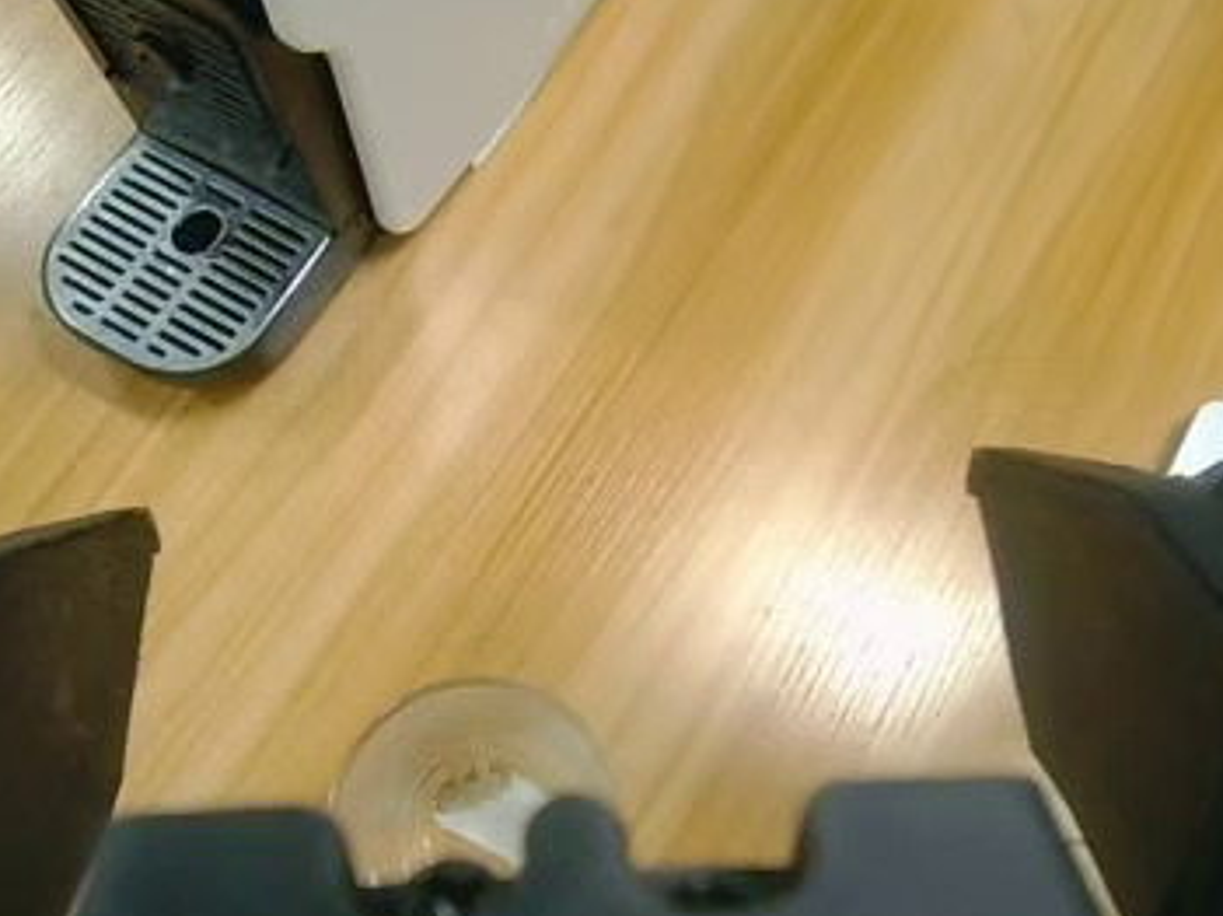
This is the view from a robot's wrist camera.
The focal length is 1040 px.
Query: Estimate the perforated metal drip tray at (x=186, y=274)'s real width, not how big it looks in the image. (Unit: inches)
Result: 3.4
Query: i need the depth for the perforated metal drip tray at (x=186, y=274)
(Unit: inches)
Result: 13.9
